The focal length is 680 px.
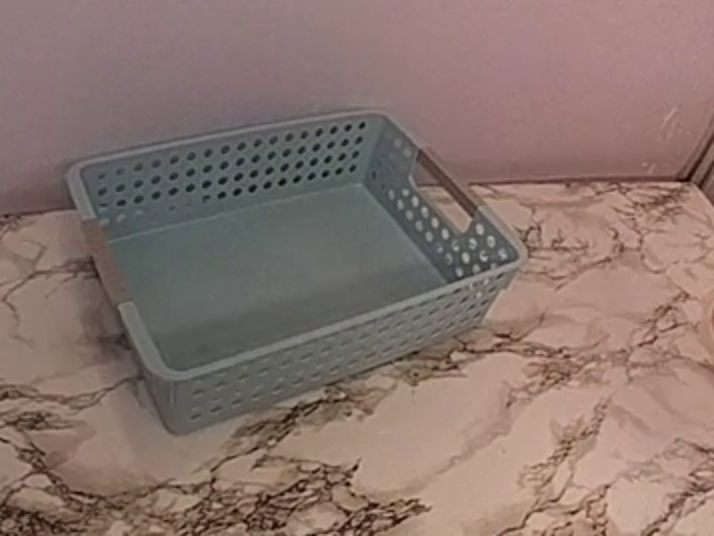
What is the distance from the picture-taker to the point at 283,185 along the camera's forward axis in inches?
23.47

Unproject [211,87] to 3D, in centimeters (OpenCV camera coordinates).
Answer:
(-11.8, -15.0, 53.3)

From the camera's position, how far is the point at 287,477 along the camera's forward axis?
42.2cm

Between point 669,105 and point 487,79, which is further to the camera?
point 669,105

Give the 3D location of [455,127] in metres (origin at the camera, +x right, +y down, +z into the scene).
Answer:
(0.099, -0.140, 0.662)

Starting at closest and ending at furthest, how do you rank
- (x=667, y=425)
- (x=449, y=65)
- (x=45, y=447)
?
(x=45, y=447), (x=667, y=425), (x=449, y=65)

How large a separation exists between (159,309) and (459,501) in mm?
258

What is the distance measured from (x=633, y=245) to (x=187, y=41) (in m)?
0.500

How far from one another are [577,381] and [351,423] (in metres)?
0.204

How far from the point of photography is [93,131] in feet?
1.707

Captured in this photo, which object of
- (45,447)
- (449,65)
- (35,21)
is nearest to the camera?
(45,447)

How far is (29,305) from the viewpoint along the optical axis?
467 mm

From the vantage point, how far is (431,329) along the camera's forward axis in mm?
497

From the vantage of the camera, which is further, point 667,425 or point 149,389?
point 667,425

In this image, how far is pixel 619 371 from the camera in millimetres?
561

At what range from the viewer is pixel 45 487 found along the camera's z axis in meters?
0.374

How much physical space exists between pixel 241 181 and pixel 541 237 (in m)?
0.305

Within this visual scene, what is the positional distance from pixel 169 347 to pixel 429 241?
24.3 cm

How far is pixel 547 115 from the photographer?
69.3 centimetres

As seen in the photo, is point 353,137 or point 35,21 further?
point 353,137

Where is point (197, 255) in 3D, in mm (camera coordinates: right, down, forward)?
(-129, -11, 536)

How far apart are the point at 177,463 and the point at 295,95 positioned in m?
0.323

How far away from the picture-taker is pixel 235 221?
57.4cm
